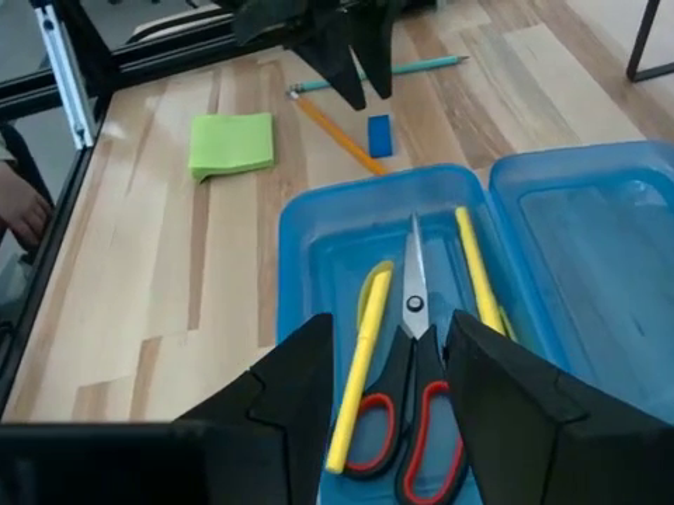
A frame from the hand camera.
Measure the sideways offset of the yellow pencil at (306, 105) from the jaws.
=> left: 54 mm
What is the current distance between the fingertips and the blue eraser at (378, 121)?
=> 351 mm
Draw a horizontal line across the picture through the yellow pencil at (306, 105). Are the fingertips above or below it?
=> below
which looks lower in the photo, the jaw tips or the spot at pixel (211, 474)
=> the spot at pixel (211, 474)
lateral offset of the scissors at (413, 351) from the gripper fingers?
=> right: 29 mm
